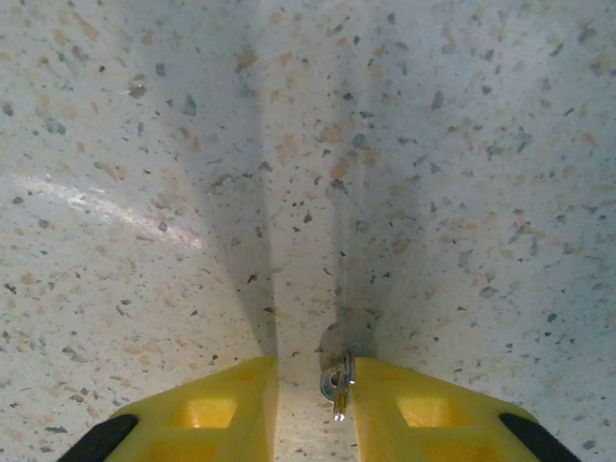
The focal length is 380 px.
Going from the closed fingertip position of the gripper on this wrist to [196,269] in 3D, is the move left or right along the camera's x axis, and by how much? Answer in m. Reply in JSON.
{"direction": "left", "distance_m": 0.026}

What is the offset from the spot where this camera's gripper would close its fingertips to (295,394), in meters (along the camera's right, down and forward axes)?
(-0.005, 0.007, 0.004)

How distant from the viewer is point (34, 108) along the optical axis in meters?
0.070

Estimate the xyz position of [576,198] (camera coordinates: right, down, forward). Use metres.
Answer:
(0.055, -0.007, 0.076)

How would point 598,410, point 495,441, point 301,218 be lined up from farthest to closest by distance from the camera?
point 598,410, point 301,218, point 495,441

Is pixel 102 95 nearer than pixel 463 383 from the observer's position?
Yes

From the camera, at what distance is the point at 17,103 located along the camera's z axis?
0.229ft

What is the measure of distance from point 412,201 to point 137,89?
57 mm

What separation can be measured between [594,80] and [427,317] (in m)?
0.057

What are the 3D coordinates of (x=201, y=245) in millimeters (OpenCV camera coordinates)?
(-23, 2, 81)

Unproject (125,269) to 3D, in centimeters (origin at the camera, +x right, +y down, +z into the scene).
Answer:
(-4.1, 0.8, 8.3)

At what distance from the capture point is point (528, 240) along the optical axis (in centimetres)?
8.0

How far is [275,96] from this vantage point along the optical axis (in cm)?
6.9

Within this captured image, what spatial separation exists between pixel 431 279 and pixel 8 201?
3.60 inches

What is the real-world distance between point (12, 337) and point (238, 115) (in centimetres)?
7.8

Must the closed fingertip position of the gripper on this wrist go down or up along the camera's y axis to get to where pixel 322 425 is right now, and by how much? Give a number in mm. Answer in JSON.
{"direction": "down", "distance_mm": 17}

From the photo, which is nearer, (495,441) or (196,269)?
(495,441)

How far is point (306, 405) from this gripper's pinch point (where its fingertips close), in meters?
0.012

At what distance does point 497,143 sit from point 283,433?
90mm

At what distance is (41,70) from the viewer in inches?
2.67

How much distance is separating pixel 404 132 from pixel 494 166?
0.020 m

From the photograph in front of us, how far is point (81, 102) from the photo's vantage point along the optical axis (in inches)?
2.75

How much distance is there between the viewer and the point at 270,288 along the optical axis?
85 millimetres

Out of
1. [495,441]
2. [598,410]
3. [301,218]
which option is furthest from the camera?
[598,410]

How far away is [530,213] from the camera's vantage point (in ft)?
0.255

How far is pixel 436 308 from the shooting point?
87 millimetres
